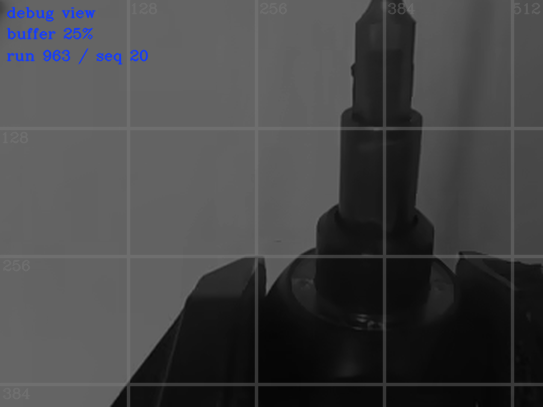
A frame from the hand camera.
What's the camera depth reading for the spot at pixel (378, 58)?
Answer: Around 7.0 centimeters.
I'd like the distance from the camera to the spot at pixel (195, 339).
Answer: I'd say 7.0 centimeters.
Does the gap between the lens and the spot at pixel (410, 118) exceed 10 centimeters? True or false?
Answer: False
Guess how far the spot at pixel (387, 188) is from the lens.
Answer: Estimated at 7.3 centimeters.
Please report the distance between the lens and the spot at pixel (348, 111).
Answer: Roughly 7.6 centimeters from the viewpoint.
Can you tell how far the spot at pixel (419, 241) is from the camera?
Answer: It's about 7.6 centimeters away.
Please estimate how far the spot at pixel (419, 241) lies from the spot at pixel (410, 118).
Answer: Close to 1.6 centimeters.
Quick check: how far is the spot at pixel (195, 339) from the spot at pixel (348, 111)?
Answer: 3.4 centimeters
